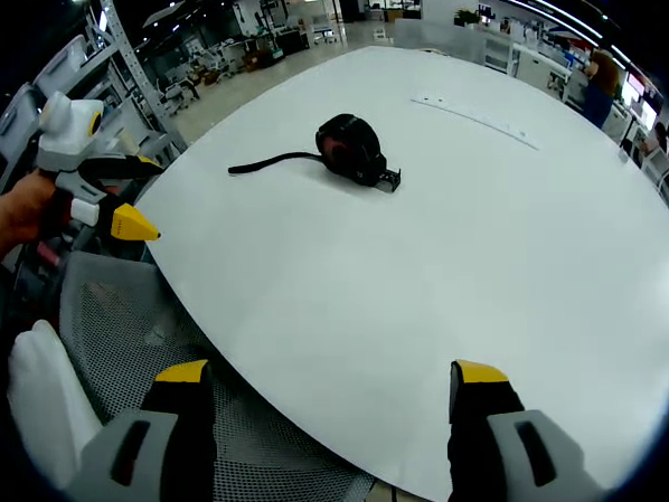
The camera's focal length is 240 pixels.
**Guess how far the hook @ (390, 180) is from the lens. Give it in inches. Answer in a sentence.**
The z-distance from the camera to the hook @ (390, 180) is 11.4 inches.

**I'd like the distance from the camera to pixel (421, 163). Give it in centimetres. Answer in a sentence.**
The range from the camera to pixel (421, 163) is 32.0 centimetres.

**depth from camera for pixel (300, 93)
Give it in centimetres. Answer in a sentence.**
Pixel (300, 93) sits 53.3 centimetres from the camera.

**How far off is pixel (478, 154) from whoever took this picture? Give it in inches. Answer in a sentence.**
The camera sees pixel (478, 154) at a depth of 12.5 inches.

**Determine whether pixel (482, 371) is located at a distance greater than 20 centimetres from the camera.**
No.

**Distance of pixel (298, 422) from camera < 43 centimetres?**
Yes.

